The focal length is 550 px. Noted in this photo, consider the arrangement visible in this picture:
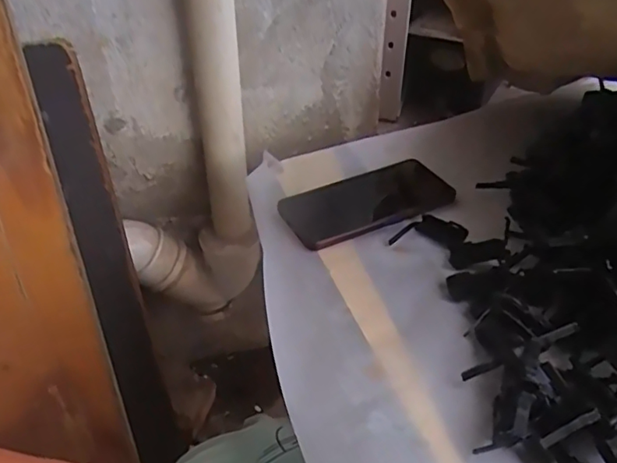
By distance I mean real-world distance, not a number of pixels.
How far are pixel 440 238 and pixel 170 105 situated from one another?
350 millimetres

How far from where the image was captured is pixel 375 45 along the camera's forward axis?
661mm

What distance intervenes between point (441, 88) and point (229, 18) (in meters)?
0.340

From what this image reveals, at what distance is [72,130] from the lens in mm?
583

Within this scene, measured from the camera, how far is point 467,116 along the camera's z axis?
27.14 inches

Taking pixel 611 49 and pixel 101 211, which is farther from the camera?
pixel 101 211

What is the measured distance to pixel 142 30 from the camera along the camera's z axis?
0.591m

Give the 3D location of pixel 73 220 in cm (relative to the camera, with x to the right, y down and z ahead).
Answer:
(-26.4, -1.2, 62.1)

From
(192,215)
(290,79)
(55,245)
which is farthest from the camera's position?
(192,215)

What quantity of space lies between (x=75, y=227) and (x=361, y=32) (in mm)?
397

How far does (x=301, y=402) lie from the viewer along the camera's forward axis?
1.227 feet

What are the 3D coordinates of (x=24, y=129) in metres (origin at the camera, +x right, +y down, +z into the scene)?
(-0.280, -0.100, 0.547)

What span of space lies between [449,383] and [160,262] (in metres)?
0.437

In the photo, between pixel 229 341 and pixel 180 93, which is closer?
pixel 180 93

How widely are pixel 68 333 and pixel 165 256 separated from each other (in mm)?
145

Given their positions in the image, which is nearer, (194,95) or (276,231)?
(276,231)

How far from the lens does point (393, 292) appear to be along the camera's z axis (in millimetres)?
456

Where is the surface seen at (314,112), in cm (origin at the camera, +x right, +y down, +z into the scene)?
(0.7, -15.1, 70.2)

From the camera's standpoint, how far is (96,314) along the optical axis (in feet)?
2.106

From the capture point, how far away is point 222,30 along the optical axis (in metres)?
0.552

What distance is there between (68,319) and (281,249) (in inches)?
11.90

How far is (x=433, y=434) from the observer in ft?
1.146

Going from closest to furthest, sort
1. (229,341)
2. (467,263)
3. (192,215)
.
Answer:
(467,263)
(192,215)
(229,341)
